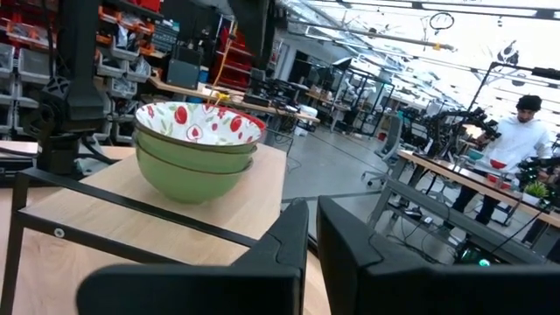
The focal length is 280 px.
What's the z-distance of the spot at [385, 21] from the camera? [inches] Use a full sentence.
The spot at [385, 21] is at a depth of 190.8 inches.
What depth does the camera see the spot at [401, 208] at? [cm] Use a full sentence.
The camera sees the spot at [401, 208] at a depth of 285.8 centimetres.
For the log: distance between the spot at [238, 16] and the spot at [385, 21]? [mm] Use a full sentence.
The Euclidean distance from the spot at [238, 16] to the spot at [385, 21] measures 5396 millimetres.
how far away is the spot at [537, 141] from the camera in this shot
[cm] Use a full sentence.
The range from the camera to the spot at [537, 141] is 261.9 centimetres.
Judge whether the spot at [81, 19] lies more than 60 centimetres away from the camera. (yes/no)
no
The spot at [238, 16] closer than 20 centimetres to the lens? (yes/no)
no
